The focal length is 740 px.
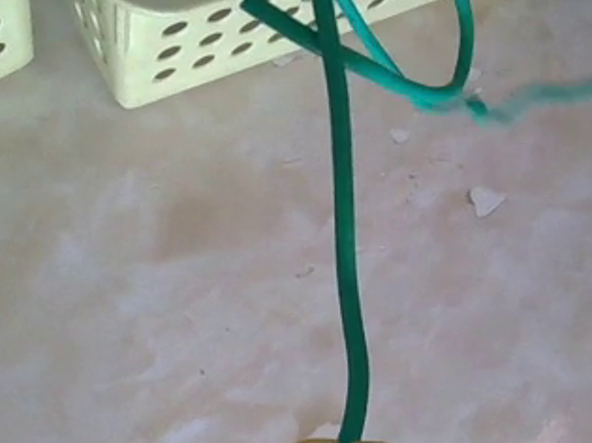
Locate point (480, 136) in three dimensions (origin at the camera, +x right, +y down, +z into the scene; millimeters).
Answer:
(76, -35, 299)

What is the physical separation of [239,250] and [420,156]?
0.08 meters

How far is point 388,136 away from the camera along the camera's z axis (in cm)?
28.9

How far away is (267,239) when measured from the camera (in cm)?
26.5

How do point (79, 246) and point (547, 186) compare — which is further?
point (547, 186)

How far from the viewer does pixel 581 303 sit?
0.28 m

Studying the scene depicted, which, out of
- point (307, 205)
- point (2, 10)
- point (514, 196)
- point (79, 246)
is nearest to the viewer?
point (2, 10)

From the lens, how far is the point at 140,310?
0.812ft

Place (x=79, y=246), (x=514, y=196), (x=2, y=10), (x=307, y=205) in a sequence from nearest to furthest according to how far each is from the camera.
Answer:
1. (x=2, y=10)
2. (x=79, y=246)
3. (x=307, y=205)
4. (x=514, y=196)

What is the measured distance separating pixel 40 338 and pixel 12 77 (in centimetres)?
9.2

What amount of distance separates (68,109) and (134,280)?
2.59 inches

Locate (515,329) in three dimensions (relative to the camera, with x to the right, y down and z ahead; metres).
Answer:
(0.083, 0.041, 0.276)

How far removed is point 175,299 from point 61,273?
38mm

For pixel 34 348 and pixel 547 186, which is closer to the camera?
pixel 34 348

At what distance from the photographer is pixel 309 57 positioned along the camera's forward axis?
0.957 feet

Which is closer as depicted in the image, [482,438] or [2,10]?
[2,10]

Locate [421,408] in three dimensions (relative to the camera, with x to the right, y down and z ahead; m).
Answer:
(0.044, 0.065, 0.258)

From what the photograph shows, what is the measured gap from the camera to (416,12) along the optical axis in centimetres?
31.1

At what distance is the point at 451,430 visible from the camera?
0.26 meters

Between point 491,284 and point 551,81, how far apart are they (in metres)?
0.10

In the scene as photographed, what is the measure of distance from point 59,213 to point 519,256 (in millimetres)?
171

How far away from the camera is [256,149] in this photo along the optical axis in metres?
0.28

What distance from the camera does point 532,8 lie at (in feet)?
1.07
